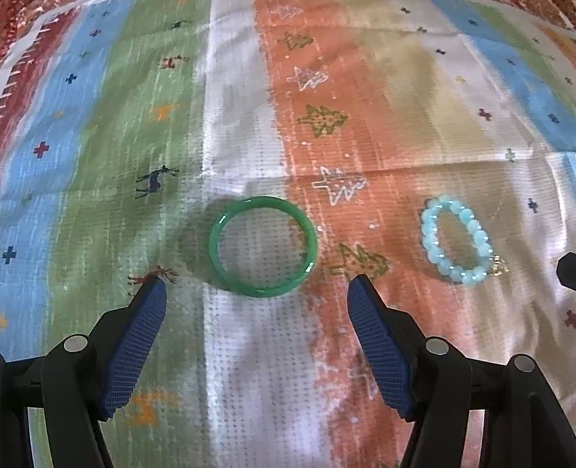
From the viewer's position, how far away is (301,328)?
198 millimetres

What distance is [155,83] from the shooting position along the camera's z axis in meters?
0.287

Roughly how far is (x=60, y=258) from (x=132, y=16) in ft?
1.202

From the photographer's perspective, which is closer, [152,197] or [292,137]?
[152,197]

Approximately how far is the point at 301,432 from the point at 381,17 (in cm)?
47.8

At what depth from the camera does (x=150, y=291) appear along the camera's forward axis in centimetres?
10.3

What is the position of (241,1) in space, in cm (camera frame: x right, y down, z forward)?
(-5.8, -32.3, 36.9)

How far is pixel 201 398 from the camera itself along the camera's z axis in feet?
0.560

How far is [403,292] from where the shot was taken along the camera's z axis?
0.213 meters

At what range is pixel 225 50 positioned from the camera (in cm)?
31.5

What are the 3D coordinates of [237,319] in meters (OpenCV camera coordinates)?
(-0.031, 0.054, 0.198)

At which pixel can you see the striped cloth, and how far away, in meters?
(303, 88), 0.293 meters

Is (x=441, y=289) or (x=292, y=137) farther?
(x=292, y=137)

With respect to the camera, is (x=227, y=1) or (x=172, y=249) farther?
(x=227, y=1)

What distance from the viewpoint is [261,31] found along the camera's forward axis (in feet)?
1.101

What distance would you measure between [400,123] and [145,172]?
0.753ft

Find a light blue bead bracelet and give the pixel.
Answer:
(458, 242)

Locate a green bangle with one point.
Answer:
(263,245)

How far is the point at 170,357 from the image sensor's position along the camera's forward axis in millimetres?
181

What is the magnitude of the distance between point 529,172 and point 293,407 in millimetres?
304
